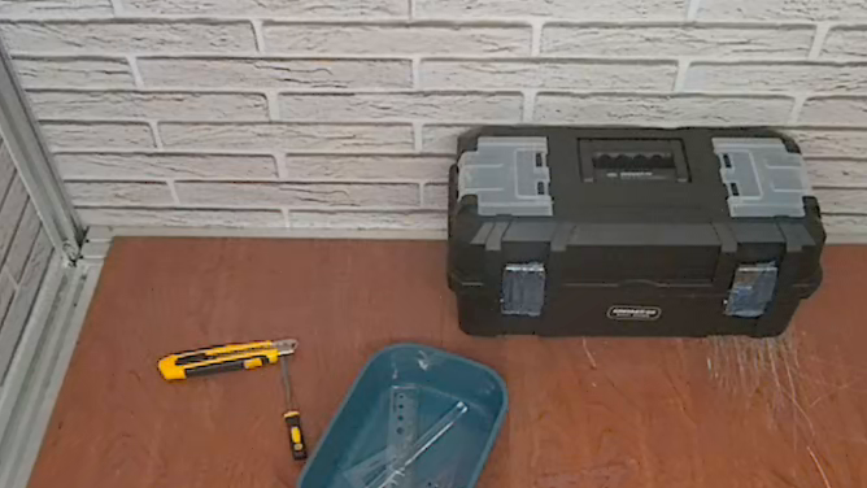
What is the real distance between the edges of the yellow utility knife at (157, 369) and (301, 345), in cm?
16.5
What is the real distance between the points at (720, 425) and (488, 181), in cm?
37.8
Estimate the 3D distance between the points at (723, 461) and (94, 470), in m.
0.682
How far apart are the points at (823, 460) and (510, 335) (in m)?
0.376
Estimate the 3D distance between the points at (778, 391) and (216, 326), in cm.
67.3
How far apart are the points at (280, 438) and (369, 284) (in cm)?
25.2
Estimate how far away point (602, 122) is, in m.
1.134
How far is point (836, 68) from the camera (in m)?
1.074
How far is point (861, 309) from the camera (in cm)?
117.7
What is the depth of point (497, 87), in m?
1.100
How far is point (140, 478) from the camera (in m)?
1.009
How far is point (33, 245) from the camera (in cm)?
119.6
